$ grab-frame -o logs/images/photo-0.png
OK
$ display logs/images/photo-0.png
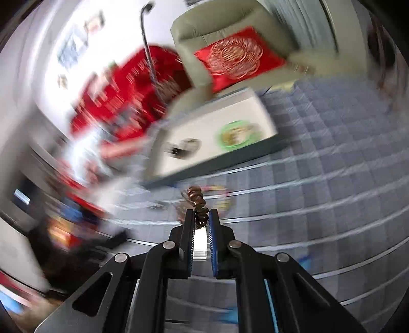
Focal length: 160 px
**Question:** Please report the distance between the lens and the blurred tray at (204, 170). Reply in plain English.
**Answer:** It's about 278 mm away.

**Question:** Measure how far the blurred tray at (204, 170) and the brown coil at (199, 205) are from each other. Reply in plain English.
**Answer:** I'd say 151 mm.

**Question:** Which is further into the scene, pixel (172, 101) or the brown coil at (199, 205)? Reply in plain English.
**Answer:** pixel (172, 101)

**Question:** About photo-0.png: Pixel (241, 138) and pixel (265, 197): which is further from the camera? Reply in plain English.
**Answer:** Pixel (241, 138).

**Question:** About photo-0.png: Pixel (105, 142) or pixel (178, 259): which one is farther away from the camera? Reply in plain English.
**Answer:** Pixel (105, 142), it's more distant.

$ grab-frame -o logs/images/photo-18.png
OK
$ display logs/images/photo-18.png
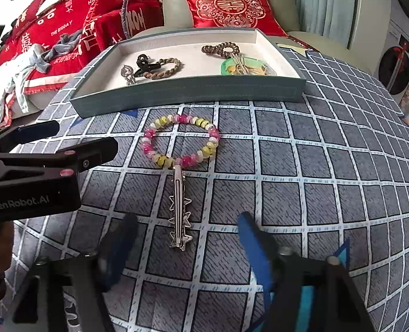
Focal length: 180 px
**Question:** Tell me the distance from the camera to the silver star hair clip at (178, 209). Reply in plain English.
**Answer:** The silver star hair clip at (178, 209) sits about 126 mm away.

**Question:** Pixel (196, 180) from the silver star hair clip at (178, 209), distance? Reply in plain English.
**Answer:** About 30 mm.

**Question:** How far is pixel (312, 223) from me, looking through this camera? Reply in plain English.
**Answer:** It's about 122 mm away.

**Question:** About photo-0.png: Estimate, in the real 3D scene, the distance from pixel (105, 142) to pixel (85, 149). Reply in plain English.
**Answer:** 510 mm

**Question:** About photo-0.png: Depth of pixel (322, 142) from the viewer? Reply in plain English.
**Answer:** About 194 mm.

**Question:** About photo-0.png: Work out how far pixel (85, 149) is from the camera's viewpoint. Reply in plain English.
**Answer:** That's 1547 mm.

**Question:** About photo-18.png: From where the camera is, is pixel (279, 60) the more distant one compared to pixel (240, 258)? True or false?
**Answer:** True.

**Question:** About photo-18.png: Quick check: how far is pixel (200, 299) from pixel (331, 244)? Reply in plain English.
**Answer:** They're about 108 mm apart.

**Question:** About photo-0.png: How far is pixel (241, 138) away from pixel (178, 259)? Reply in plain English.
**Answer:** Somewhere around 248 mm.

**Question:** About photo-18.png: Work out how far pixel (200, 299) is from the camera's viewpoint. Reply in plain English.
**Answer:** It's about 98 mm away.

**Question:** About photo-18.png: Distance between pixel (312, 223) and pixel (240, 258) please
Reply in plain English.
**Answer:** About 64 mm, straight-line.

